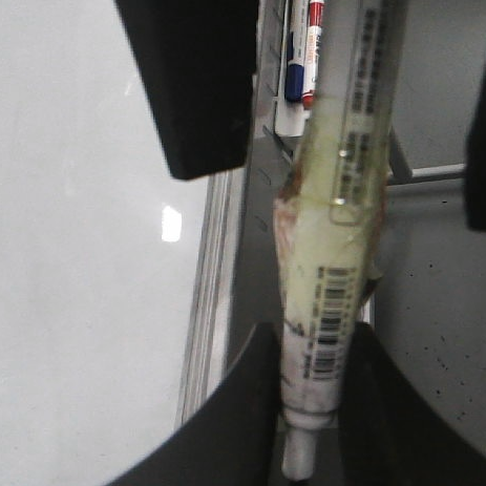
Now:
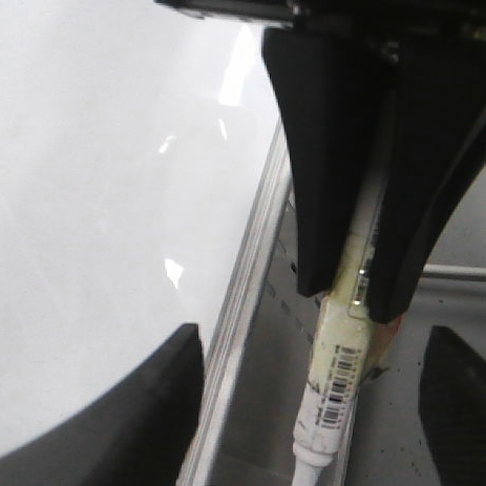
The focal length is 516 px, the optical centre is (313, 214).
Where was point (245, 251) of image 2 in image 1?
[214, 189]
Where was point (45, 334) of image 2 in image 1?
out of view
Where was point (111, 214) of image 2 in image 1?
[47, 173]
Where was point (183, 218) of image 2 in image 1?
[134, 164]
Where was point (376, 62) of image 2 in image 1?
moved
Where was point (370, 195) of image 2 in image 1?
moved
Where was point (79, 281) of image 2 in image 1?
[24, 256]
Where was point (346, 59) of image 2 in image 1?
moved
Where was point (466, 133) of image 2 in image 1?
moved
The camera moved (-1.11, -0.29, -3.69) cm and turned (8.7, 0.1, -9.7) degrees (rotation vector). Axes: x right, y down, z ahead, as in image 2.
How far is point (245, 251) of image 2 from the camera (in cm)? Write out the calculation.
Match in image 1: (214, 189)
Lens distortion: small
With the camera's turn undone = (214, 189) rotated by (-8.7, -0.1, 9.7) degrees = (212, 251)
Shift in x = 212 - 245 = -33 px
Pixels from centre = 212 - 313 = -101 px
Depth = (focal length * move right - pixels from centre * move ahead) / shift = (516 * (-1.11) - (-101) * (-3.69)) / (-33) = (-572.76 - 372.69) / (-33) = -945.45 / (-33) = 28.7 cm
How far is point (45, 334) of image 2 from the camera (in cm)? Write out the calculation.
Match in image 1: out of view, so can't triangulate
Depth by eye ~ 23.2 cm
